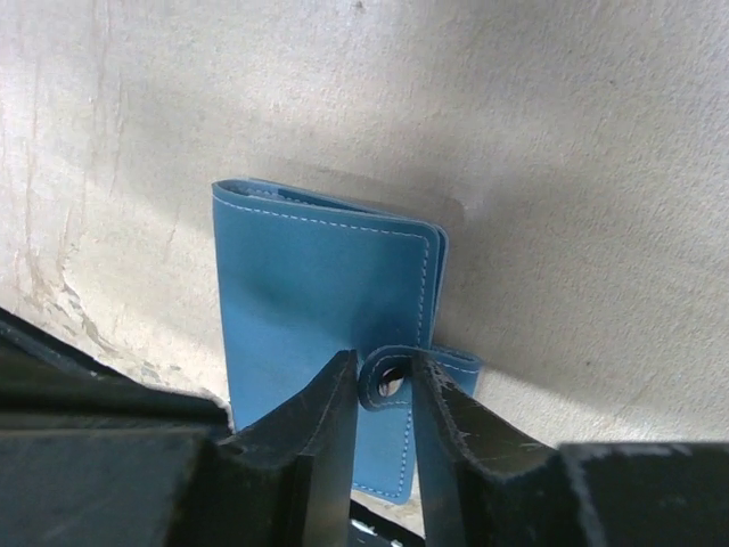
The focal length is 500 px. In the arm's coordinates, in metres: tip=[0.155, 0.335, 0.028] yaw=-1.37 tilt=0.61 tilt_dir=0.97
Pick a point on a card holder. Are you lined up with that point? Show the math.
Card holder: at (329, 264)
Where the gripper would land if it went straight down: (384, 368)
Error right in the image ≈ -0.020 m
Error up in the image ≈ 0.029 m
Image right, in the arm's axes = (cos(yaw), sin(yaw)) = (cos(-1.37), sin(-1.37)) = (0.199, -0.980)
Image up, in the arm's axes = (-sin(yaw), cos(yaw)) = (0.980, 0.199)
Move = error right · image right + error up · image up = -0.020 · (0.199, -0.980) + 0.029 · (0.980, 0.199) = (0.024, 0.025) m
New position = tip + move = (0.155, 0.335) + (0.024, 0.025) = (0.179, 0.360) m
Length of the move = √(0.024² + 0.025²) = 0.035 m
Lined up (within 0.02 m)? 0.035 ≥ 0.02, so no
